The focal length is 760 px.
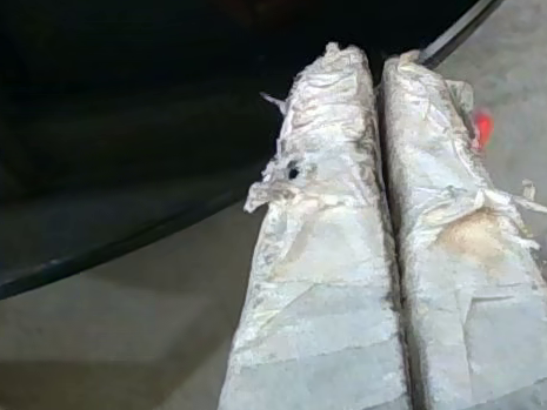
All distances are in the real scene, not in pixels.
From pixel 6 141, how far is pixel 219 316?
426 millimetres

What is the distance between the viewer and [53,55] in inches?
13.82

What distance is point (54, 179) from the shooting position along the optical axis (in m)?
0.321

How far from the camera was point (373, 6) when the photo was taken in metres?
0.347

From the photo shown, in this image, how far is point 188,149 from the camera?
321 millimetres

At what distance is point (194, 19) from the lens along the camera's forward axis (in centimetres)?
35.3

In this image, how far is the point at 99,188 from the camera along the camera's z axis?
317 millimetres

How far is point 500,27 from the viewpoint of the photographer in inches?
33.34

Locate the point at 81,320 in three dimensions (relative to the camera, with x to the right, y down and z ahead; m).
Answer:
(-0.180, 0.107, 0.739)

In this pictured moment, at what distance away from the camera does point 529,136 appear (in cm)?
77.8

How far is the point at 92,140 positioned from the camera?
0.328 metres

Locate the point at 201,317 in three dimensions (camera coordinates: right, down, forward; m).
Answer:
(-0.067, 0.104, 0.729)

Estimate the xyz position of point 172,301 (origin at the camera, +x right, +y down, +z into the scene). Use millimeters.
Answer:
(-96, 90, 739)
